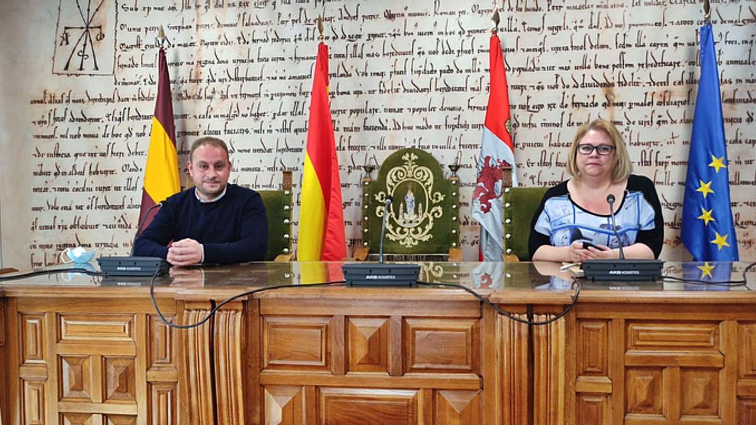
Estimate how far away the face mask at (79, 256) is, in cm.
246.7
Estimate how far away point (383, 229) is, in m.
1.904
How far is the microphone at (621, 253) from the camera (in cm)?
197.5
